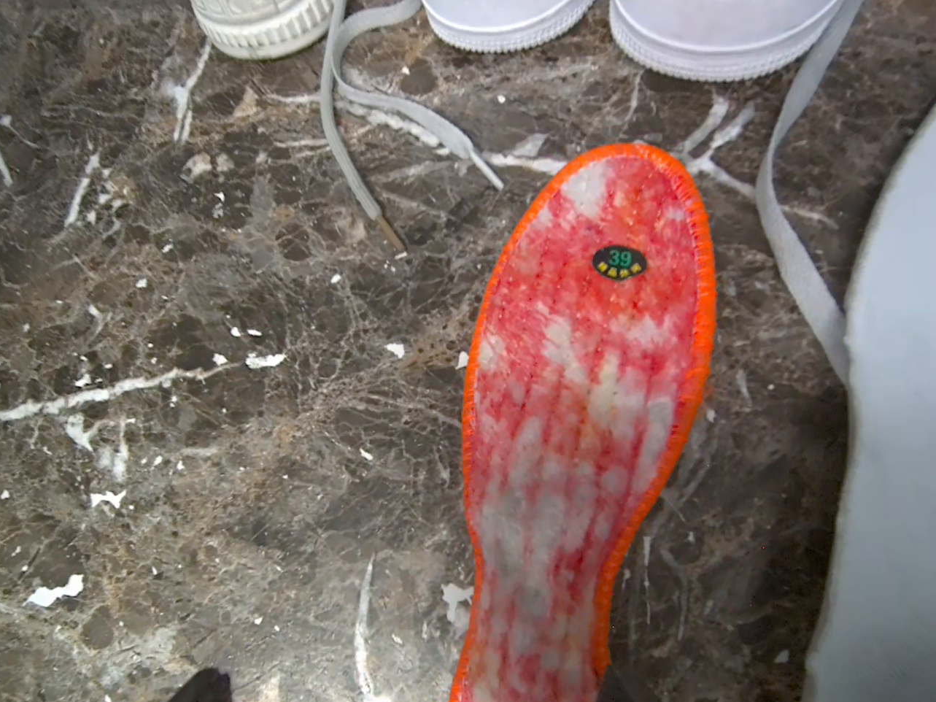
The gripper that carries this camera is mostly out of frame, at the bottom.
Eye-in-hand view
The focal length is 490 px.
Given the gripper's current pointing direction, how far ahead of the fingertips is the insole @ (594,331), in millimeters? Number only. 94
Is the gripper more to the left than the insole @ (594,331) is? yes
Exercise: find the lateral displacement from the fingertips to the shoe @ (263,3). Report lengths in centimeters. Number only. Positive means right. -6.4
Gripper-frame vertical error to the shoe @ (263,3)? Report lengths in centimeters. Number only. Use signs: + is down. -13.8
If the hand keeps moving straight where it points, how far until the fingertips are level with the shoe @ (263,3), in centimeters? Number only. 19.3
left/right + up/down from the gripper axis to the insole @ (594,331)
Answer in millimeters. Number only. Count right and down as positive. 60, -37
